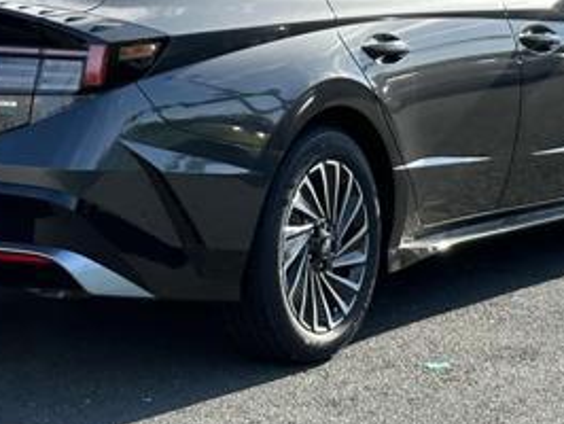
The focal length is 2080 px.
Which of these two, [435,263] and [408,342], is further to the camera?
[435,263]

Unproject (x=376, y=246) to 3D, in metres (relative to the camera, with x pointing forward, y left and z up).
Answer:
(6.48, -0.29, -0.11)

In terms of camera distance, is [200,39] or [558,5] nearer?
[200,39]

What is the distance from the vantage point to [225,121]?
19.0ft

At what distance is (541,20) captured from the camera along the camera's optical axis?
7309mm

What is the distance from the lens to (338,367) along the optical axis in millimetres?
6256

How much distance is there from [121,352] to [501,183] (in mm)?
1518

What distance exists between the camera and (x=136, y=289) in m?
5.69

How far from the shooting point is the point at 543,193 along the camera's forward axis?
7.39 meters

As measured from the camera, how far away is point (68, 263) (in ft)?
18.2

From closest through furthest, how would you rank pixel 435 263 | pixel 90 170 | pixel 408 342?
pixel 90 170
pixel 408 342
pixel 435 263

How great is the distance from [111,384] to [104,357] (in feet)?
1.08

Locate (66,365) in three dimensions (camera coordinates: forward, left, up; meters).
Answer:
(6.23, 0.64, -0.46)

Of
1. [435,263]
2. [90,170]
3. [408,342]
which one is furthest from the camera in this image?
[435,263]

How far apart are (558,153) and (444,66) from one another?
0.87 metres

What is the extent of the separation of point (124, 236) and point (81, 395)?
1.78 feet

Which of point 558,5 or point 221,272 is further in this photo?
point 558,5

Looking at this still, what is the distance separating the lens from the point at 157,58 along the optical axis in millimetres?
5672

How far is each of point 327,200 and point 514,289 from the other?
140cm

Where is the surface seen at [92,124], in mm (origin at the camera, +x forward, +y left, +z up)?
(5523, 505, 234)

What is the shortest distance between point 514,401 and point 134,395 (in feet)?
3.49

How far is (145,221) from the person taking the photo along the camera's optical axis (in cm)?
567

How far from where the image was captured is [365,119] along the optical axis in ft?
20.9
